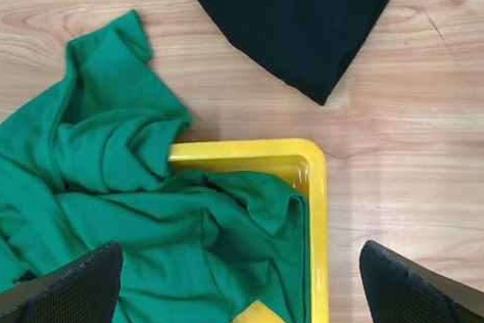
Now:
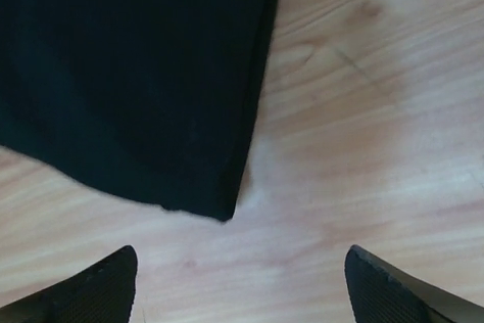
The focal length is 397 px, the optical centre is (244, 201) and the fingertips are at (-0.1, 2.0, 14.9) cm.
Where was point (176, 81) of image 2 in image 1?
out of view
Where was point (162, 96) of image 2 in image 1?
out of view
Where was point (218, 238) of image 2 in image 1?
[301, 126]
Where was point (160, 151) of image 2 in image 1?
[311, 26]
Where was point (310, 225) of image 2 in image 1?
[374, 132]
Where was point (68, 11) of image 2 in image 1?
out of view
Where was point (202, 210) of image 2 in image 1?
[312, 88]
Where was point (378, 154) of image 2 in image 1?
[435, 92]
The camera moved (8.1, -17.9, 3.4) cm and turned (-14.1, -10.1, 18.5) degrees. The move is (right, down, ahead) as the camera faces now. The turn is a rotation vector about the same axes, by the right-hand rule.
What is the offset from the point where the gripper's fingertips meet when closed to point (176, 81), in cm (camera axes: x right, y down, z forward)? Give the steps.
Match in image 1: out of view, so can't triangulate
Estimated depth ≈ 18.8 cm
Right of the camera = (x - centre x) · depth / focal length = (176 - 244) · 18.8 / 397 = -3.2 cm
Down from the camera = (y - centre y) · depth / focal length = (81 - 201) · 18.8 / 397 = -5.7 cm
From the fingertips = (right, down, depth) - fingertips = (-3.2, -5.7, 18.8) - (-0.1, 2.0, 14.9) = (-3.1, -7.7, 3.9) cm
Between the fingers? no
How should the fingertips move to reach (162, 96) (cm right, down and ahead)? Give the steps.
Match in image 1: out of view, so can't triangulate
Estimated depth ≈ 19.0 cm
Right of the camera = (x - centre x) · depth / focal length = (162 - 244) · 19.0 / 397 = -3.9 cm
Down from the camera = (y - centre y) · depth / focal length = (96 - 201) · 19.0 / 397 = -5.0 cm
From the fingertips = (right, down, depth) - fingertips = (-3.9, -5.0, 19.0) - (-0.1, 2.0, 14.9) = (-3.8, -7.0, 4.1) cm
Between the fingers? no
